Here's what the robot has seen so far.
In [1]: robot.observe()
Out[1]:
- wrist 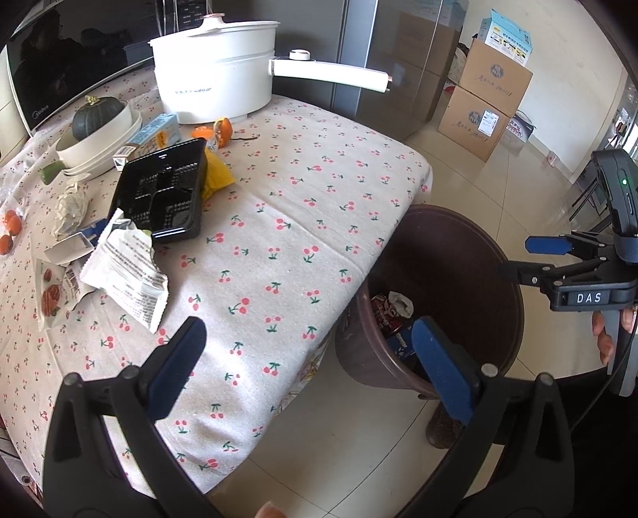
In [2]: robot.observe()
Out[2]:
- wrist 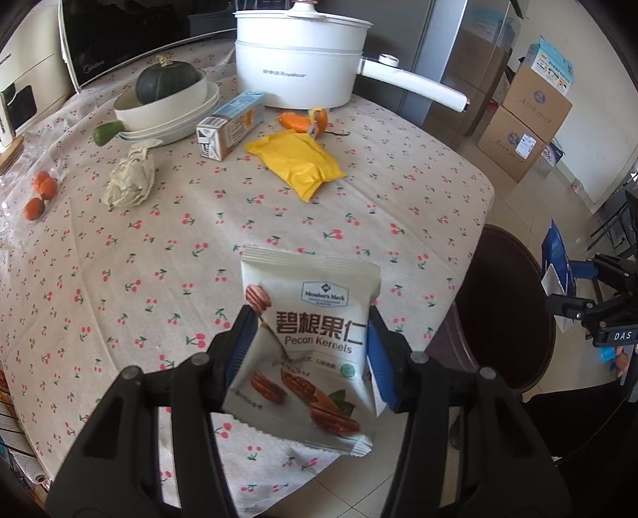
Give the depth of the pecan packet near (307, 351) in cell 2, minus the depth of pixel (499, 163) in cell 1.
-90.7 centimetres
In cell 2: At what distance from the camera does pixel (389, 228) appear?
roughly 23.7 centimetres
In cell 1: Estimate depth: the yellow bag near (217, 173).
roughly 24.7 centimetres
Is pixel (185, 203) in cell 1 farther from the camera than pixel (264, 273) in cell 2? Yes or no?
yes
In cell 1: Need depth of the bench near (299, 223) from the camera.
roughly 23.6 centimetres
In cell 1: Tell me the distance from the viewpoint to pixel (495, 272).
roughly 29.4 centimetres
